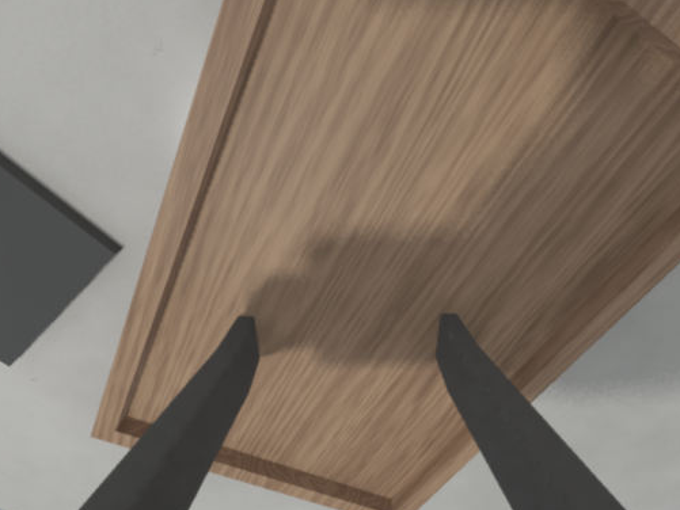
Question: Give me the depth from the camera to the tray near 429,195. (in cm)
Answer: 11.4

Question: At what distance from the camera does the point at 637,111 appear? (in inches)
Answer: 4.1

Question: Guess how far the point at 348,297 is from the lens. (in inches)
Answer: 5.1

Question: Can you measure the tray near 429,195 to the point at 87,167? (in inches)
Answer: 4.0

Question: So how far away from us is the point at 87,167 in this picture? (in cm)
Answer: 11.5

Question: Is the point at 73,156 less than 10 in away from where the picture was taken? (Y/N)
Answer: Y

